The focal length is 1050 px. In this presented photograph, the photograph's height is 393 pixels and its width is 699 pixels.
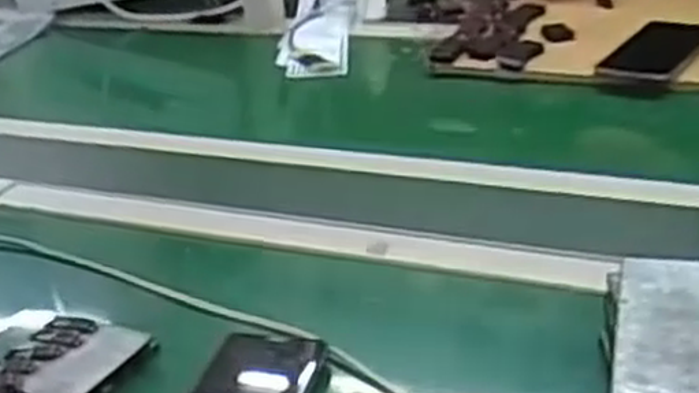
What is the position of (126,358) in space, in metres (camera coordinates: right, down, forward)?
(-0.146, 0.106, 0.677)

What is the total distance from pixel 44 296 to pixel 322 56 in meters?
0.518

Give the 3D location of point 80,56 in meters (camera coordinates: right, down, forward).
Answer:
(-0.392, -0.203, 1.518)

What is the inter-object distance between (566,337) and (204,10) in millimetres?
911

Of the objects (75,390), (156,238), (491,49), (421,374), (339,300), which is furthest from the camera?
(491,49)

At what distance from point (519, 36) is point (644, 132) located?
1.521 feet

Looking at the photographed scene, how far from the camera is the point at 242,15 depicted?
1.449 meters

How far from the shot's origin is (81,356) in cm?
67.6

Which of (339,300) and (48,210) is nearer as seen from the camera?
(339,300)

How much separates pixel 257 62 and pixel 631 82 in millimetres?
563

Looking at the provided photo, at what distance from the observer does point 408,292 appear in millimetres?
783

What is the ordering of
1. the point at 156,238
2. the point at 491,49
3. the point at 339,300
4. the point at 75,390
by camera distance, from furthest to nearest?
the point at 491,49 → the point at 156,238 → the point at 339,300 → the point at 75,390

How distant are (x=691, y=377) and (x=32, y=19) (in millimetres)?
1184

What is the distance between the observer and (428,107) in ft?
5.123

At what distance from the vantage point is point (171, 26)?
4.851 ft

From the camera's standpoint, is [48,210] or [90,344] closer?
[90,344]

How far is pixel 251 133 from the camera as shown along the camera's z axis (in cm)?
148.8

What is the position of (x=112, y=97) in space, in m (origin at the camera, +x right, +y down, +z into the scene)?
(-0.346, -0.144, 1.527)

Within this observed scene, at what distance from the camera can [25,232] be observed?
0.879 m

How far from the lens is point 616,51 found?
1163mm

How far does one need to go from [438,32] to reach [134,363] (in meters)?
0.722

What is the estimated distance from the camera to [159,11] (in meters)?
1.477

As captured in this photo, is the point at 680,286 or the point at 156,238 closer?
the point at 680,286
